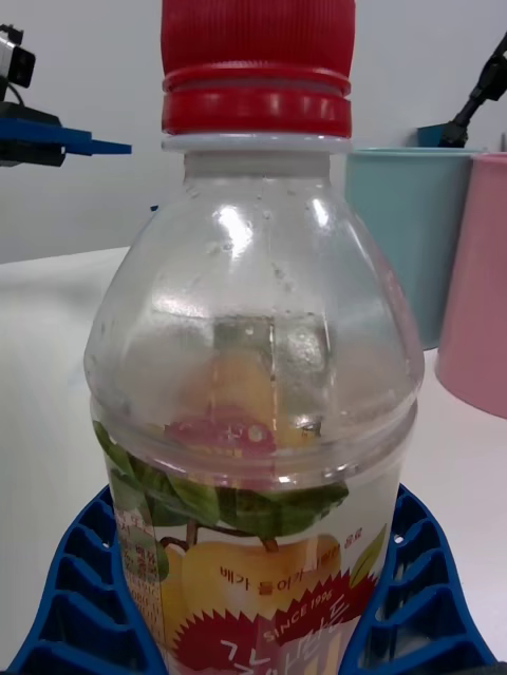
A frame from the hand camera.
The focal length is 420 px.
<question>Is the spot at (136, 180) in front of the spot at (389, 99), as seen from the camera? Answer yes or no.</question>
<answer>Yes.</answer>
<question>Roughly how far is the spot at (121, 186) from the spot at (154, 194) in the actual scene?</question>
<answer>0.11 metres.</answer>
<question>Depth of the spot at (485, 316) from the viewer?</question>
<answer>0.37 metres.</answer>
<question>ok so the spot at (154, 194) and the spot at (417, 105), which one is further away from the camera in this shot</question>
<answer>The spot at (417, 105).</answer>
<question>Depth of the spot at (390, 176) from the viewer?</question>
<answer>0.42 metres.</answer>
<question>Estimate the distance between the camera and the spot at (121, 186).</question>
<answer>1.38 metres.</answer>
